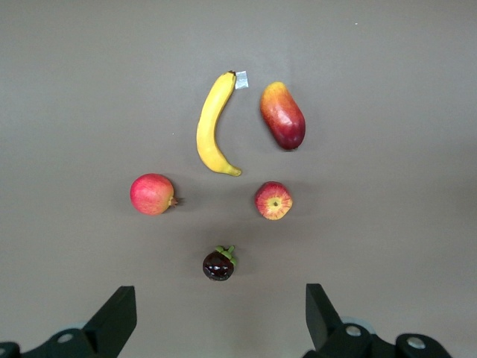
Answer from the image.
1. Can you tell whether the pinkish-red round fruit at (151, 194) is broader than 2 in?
yep
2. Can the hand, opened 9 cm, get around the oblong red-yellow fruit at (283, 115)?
yep
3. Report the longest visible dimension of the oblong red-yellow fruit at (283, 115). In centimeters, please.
11.5 cm
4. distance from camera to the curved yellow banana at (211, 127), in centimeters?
51.5 cm
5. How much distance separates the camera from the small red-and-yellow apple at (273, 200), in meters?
0.513 m
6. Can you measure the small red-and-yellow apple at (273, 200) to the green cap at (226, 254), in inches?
5.9 in
